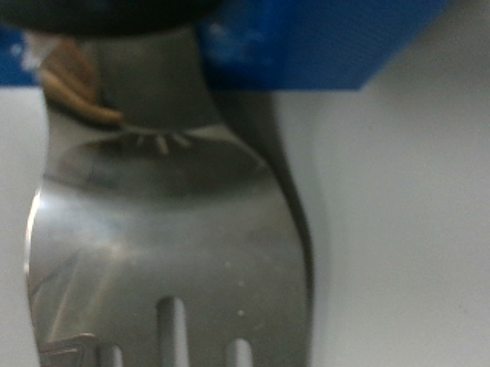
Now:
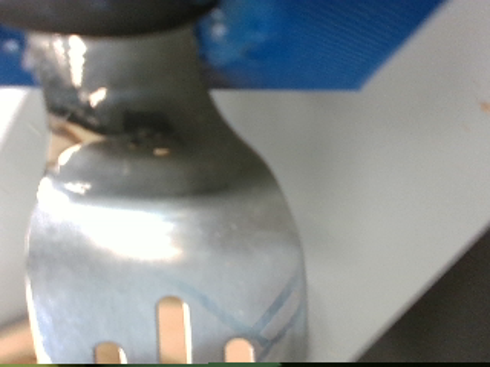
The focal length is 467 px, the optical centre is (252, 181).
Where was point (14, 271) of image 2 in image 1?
out of view
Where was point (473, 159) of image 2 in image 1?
out of view
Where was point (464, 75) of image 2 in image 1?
out of view
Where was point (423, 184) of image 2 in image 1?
[389, 328]
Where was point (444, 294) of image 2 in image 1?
out of view
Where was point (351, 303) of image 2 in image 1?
out of view
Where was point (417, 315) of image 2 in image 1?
out of view
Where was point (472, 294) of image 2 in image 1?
out of view
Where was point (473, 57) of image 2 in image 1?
out of view
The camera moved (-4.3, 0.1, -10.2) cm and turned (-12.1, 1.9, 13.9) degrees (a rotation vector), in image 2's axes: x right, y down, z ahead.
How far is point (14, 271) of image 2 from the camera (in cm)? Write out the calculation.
Same point in image 1: out of view, so can't triangulate
Depth ≈ 17.8 cm
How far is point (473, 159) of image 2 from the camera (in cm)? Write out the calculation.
Same point in image 1: out of view, so can't triangulate
Depth ≈ 18.1 cm
